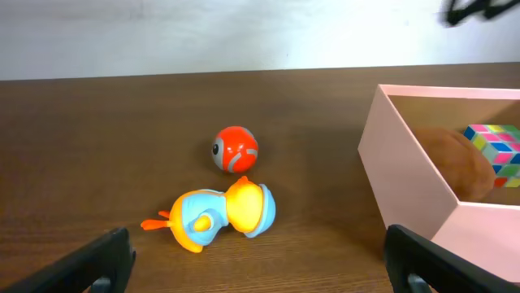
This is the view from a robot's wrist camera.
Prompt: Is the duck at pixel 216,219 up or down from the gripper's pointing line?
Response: down

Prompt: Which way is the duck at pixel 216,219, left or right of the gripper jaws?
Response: left

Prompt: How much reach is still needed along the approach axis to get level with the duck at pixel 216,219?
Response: 11.3 centimetres

